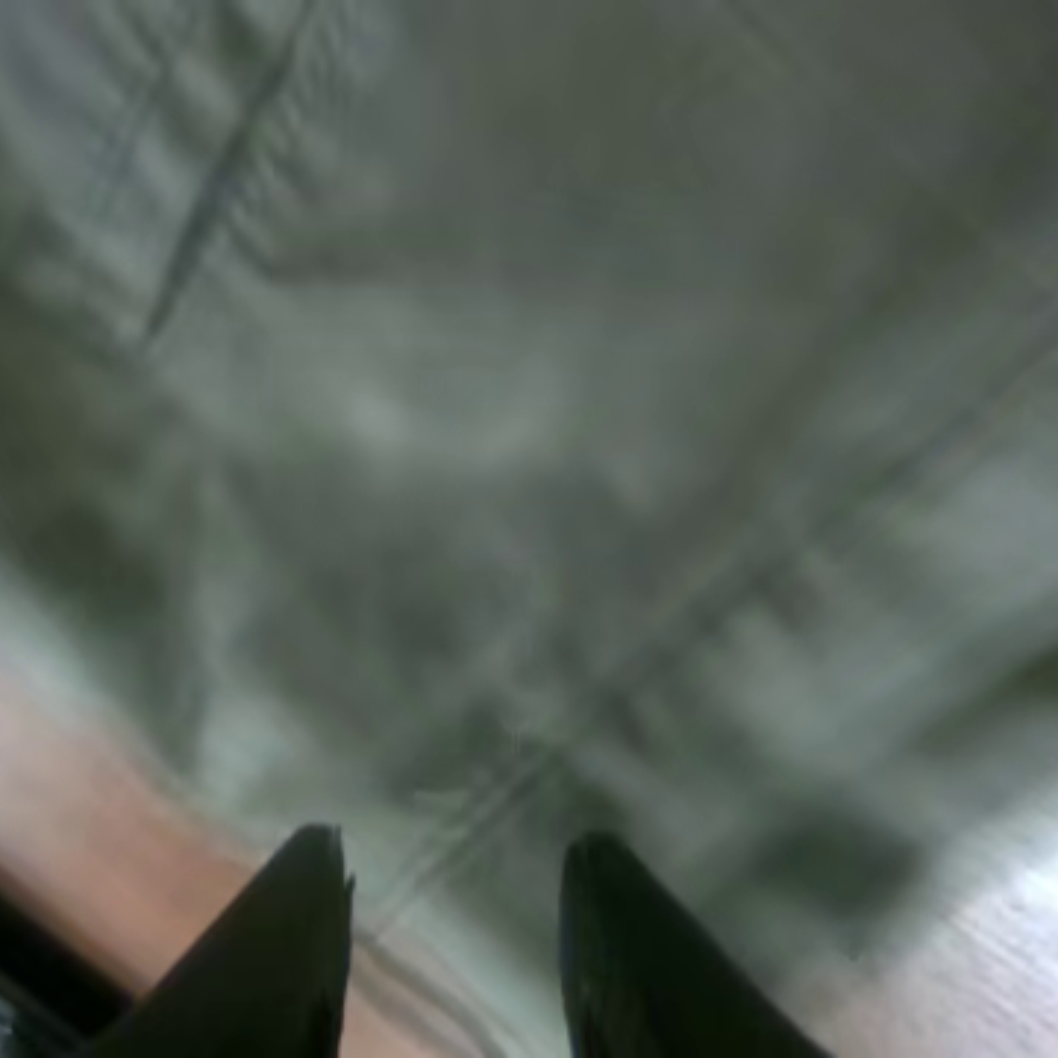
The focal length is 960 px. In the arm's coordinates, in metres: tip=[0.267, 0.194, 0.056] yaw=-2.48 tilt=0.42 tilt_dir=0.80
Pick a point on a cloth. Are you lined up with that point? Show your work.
Cloth: at (542, 401)
Where the gripper would land: (633, 556)
Gap right in the image ≈ -0.017 m
Gap up in the image ≈ 0.024 m
Image right, in the arm's axes = (cos(yaw), sin(yaw)) = (cos(-2.48), sin(-2.48)) = (-0.789, -0.614)
Image up, in the arm's axes = (-sin(yaw), cos(yaw)) = (0.614, -0.789)
Move = gap right · image right + gap up · image up = -0.017 · (-0.789, -0.614) + 0.024 · (0.614, -0.789) = (0.028, -0.008) m
Target = tip + move = (0.267, 0.194) + (0.028, -0.008) = (0.295, 0.186) m
Length of the move = √(0.028² + (-0.008)²) = 0.029 m
Lined up (within 0.02 m)? 0.029 ≥ 0.02, so no
